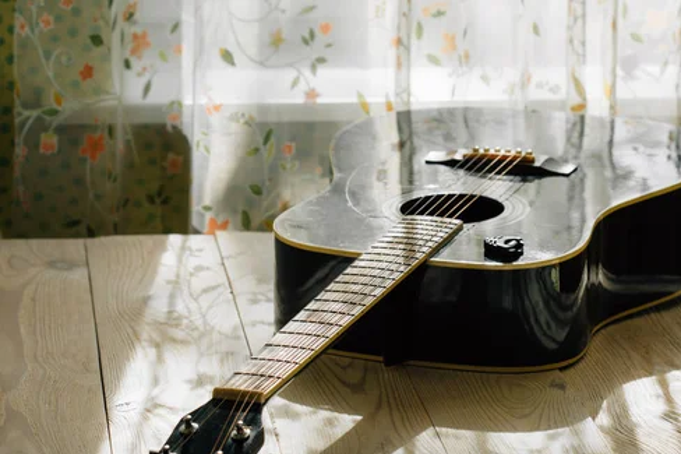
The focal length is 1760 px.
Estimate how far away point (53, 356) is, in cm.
180.4
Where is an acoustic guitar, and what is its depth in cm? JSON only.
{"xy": [444, 271], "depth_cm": 171.4}
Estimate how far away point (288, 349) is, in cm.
158.7
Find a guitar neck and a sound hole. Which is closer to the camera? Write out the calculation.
Guitar neck: at (338, 306), depth ~ 166.3 cm
Sound hole: at (454, 207), depth ~ 191.0 cm
Comparison: 166.3 < 191.0
Closer: guitar neck
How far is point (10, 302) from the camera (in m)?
1.950
